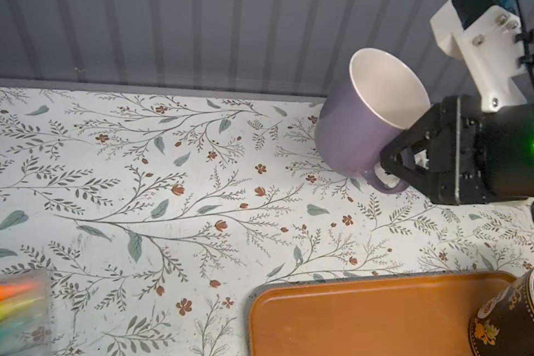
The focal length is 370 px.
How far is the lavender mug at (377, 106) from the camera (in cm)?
33.2
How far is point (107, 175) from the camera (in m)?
0.467
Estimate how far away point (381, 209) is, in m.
0.544
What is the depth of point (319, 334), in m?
0.411
